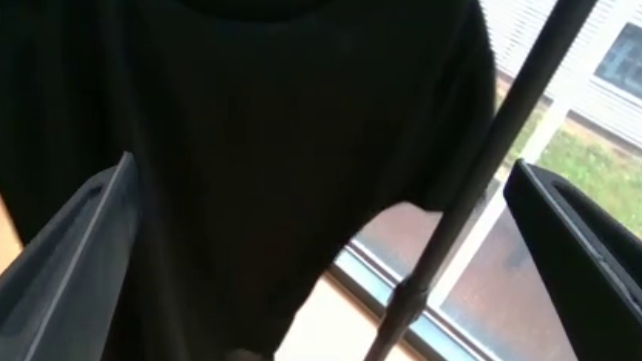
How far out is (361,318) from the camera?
51.20 inches

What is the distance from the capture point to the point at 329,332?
1249 millimetres

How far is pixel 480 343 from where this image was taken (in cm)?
127.9

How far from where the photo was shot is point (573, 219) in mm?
119

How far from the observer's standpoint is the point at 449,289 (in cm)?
133.9

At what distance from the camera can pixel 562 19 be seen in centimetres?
22.0

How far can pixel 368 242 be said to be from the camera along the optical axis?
143.4 cm
